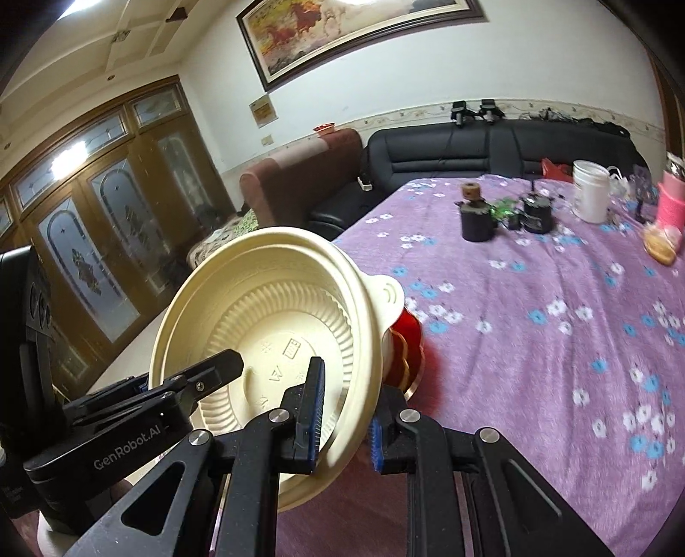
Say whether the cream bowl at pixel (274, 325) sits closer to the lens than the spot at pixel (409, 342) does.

Yes.

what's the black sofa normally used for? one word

Sitting

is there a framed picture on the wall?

Yes, a framed picture hangs on the wall.

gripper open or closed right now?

Closed on the basin's rim

